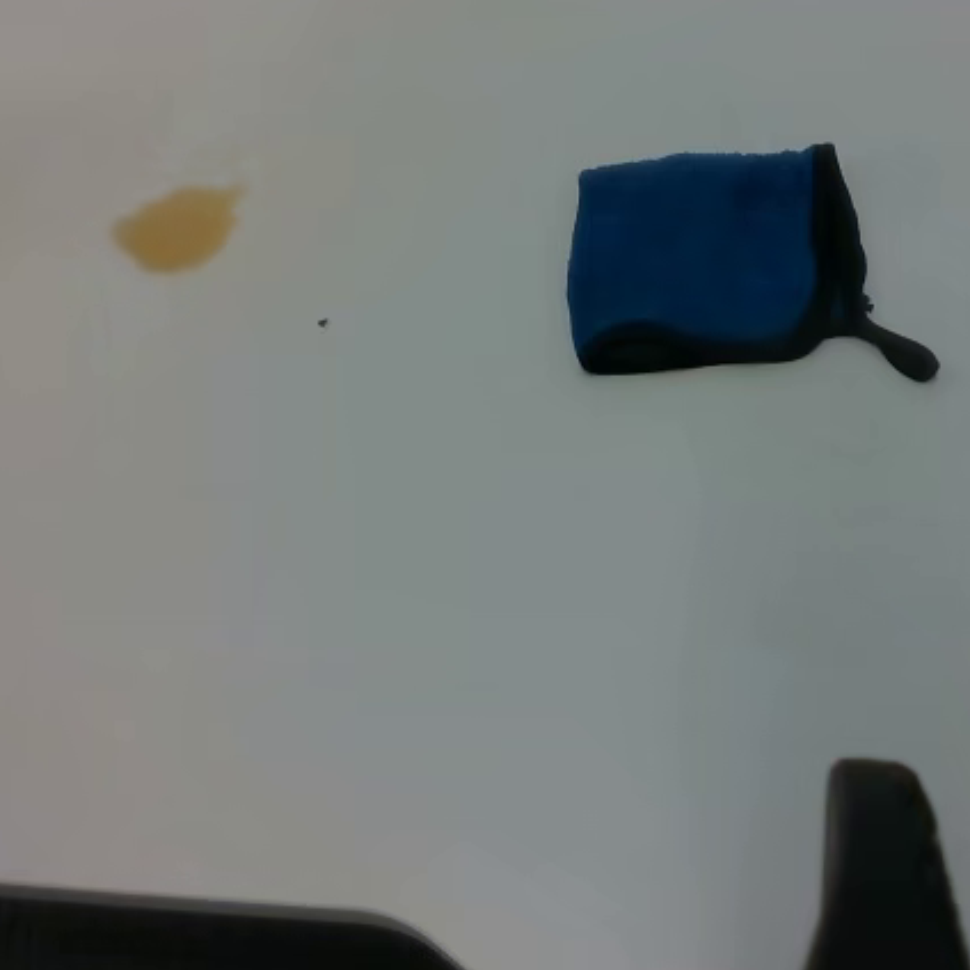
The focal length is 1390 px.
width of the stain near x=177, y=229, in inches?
2.0 inches

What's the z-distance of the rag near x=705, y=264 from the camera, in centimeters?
59.1 centimeters

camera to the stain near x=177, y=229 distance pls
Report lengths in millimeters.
634 millimeters

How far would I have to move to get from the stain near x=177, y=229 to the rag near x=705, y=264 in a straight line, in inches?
9.5 inches

